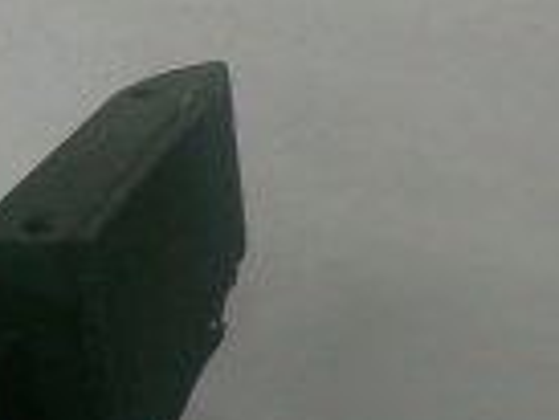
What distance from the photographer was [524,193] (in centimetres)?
11.9

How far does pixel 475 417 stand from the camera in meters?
0.109

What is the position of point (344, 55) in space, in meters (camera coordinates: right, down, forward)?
(0.010, -0.023, 0.133)

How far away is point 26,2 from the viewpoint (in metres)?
0.147

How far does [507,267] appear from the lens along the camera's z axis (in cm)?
11.6

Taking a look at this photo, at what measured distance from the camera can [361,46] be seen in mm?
133

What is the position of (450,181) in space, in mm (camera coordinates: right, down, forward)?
(24, -4, 122)

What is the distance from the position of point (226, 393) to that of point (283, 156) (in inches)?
1.29

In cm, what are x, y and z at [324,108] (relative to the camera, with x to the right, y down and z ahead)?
(0.7, -1.5, 13.0)

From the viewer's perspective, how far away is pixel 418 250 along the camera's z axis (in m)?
0.119

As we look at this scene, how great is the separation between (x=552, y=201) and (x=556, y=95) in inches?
0.67

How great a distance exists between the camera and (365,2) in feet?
0.447

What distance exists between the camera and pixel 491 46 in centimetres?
12.9

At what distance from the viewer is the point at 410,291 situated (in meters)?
0.117
